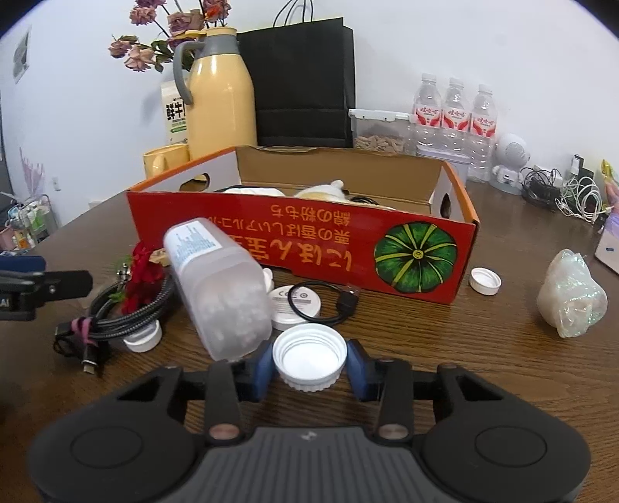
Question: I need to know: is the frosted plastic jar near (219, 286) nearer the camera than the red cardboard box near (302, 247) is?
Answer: Yep

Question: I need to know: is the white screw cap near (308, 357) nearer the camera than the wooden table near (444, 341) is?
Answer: Yep

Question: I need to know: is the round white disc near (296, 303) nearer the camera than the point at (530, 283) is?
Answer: Yep

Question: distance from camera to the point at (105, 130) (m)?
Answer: It's 0.801 m away.

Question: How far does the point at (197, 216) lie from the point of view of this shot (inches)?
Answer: About 9.1 in from the camera.

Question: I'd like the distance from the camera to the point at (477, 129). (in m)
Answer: 0.461 m or so.

